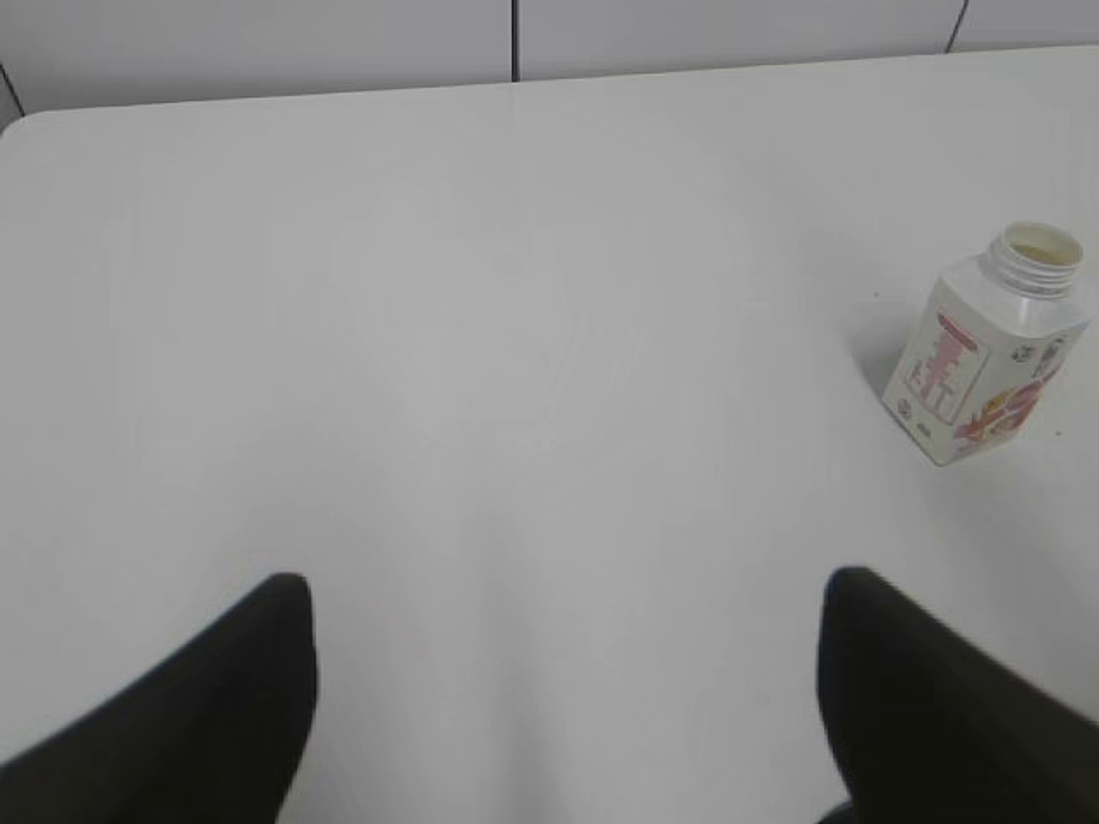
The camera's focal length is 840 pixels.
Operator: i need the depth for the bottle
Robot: 12.5 inches
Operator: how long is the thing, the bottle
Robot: 4.1 inches
